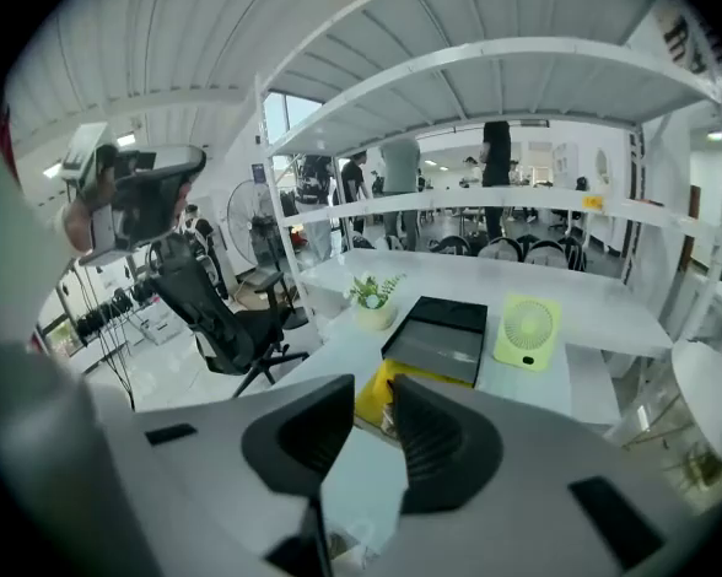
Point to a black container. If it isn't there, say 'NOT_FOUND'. (440, 340)
